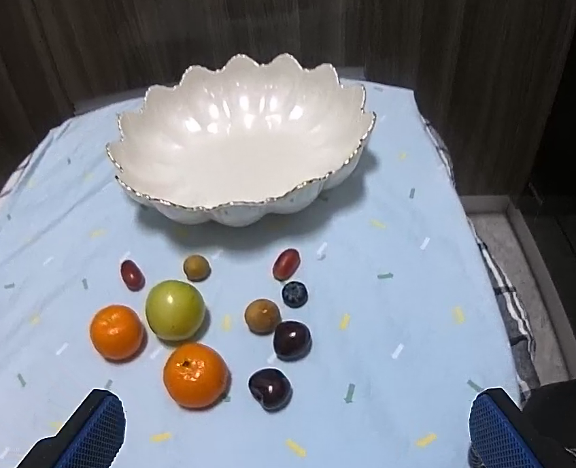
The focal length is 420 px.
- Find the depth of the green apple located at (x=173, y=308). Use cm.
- Roughly 31.2 cm.
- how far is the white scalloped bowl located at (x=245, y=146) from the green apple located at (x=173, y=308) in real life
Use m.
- They're about 0.257 m apart.
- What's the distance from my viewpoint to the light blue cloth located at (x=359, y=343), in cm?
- The camera is 31.9 cm from the light blue cloth located at (x=359, y=343).
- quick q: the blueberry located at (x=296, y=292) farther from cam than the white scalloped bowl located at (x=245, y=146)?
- no
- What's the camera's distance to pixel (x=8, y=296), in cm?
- The camera is 37.4 cm from pixel (x=8, y=296).
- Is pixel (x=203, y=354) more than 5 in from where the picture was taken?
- yes
